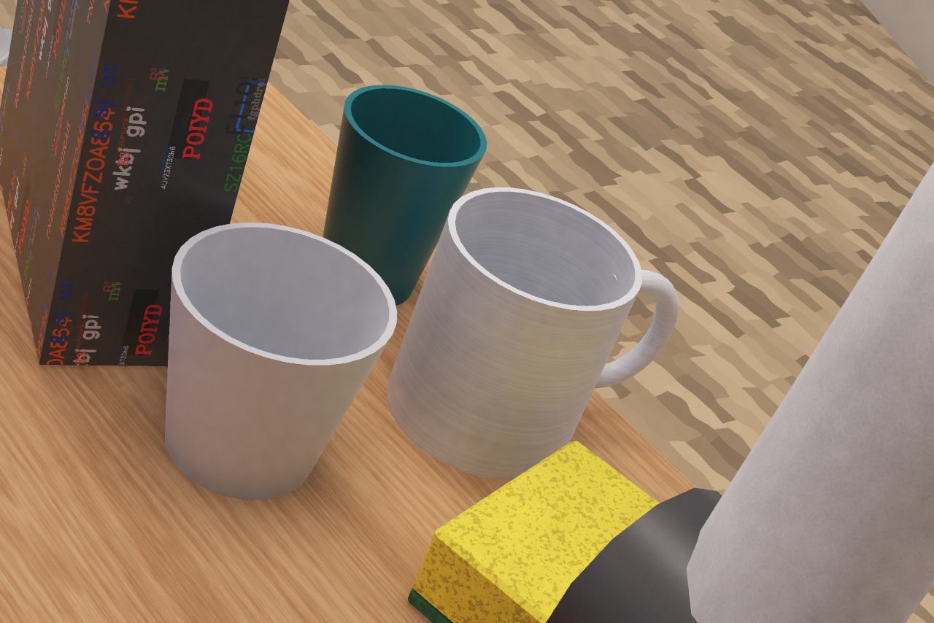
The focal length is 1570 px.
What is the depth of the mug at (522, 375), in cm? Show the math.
Actual size ≈ 12.0 cm
Endpoints: (486, 477), (583, 210)
Apparent size = sqrt((583 - 486)^2 + (477 - 210)^2) = 284 px
Depth = focal length * actual size / apparent size = 1570 * 12.0 / 284 = 66.3 cm
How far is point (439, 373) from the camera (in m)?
0.634
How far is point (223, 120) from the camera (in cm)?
57.8
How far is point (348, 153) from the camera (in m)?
0.683
